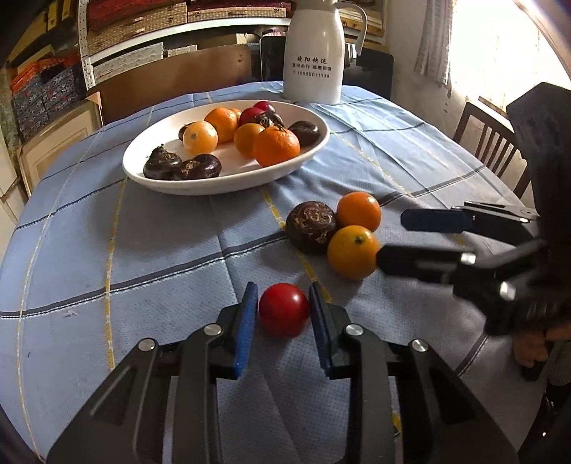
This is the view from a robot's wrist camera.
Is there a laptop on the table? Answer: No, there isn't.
Is the filled white dish located at (221, 178) more distant from the camera than 30 centimetres? Answer: No
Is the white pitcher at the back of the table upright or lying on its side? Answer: Upright.
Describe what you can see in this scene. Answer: A table is covered with a blue cloth that has dark and yellow lines. A white dish of round orange, dark brown and red fruit-like objects sits near a white pitcher, and a few more of these objects are loose on the cloth. Black gripper fingers surround a red one at the front, and another black gripper or hand reaches in from the right.
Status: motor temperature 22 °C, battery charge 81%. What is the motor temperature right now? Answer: The motor temperature is 22 °C.
